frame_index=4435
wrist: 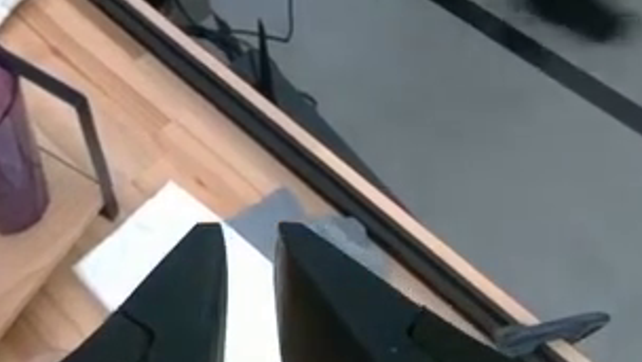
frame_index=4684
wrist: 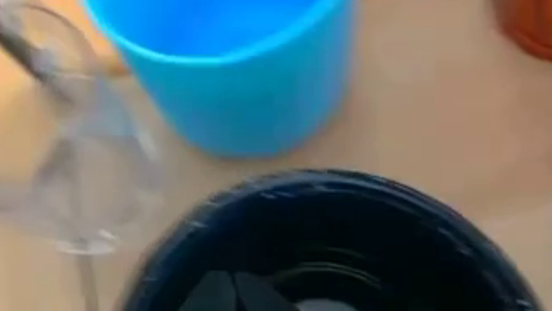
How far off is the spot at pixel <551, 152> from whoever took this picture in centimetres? 22.6 cm
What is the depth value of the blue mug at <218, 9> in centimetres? 23.6 cm
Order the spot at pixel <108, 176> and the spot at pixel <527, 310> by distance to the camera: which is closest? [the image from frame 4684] The spot at pixel <527, 310>
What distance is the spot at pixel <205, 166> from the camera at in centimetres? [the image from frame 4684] 23.5 cm
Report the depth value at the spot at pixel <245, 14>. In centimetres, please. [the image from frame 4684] 24.2 cm
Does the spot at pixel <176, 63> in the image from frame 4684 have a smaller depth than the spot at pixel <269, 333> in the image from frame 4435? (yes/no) Yes
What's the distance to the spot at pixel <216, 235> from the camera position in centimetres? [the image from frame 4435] 10.2 cm
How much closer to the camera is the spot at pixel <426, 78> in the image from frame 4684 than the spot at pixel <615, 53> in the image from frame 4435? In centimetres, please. 168.2 cm
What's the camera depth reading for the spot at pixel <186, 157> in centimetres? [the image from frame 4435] 61.9 cm
